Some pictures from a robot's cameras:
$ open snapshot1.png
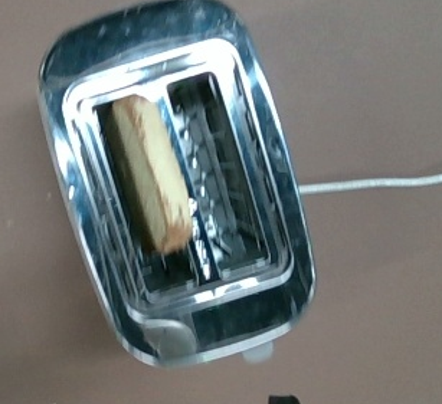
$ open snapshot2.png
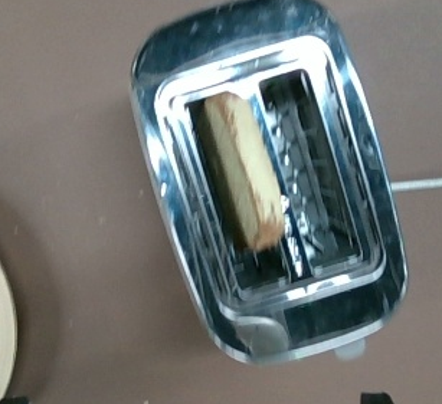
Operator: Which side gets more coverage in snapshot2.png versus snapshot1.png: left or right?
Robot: Left.
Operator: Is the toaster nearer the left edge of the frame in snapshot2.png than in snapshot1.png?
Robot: No.
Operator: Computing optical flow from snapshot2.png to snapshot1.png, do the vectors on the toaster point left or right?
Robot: Left.
